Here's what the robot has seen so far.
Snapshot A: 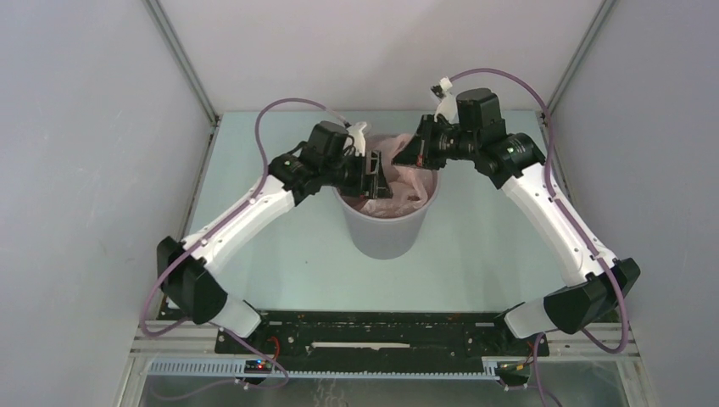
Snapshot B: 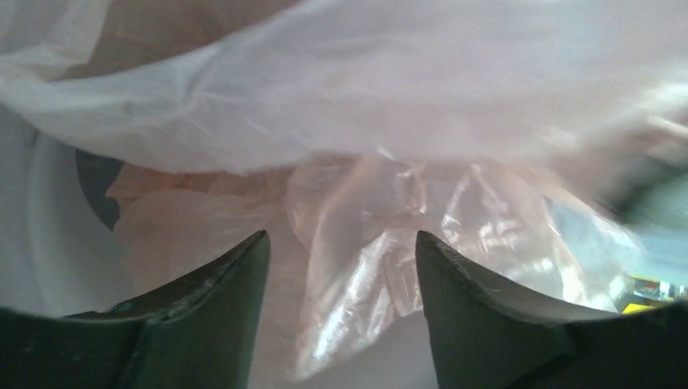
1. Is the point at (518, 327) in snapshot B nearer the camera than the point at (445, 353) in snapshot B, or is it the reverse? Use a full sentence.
Of the point at (518, 327) in snapshot B and the point at (445, 353) in snapshot B, nearest the camera position is the point at (518, 327) in snapshot B.
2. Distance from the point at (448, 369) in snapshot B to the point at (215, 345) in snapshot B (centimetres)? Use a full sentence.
The Euclidean distance from the point at (215, 345) in snapshot B to the point at (448, 369) in snapshot B measures 6.6 centimeters.
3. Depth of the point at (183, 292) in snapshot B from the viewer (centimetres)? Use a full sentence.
Measured from the camera, the point at (183, 292) in snapshot B is 8.2 centimeters away.
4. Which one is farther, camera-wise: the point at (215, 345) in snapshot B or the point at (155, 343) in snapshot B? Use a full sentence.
From the camera's viewpoint, the farther of the point at (215, 345) in snapshot B and the point at (155, 343) in snapshot B is the point at (215, 345) in snapshot B.
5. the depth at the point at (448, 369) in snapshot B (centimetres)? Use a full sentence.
The distance between the camera and the point at (448, 369) in snapshot B comes out to 10.3 centimeters.
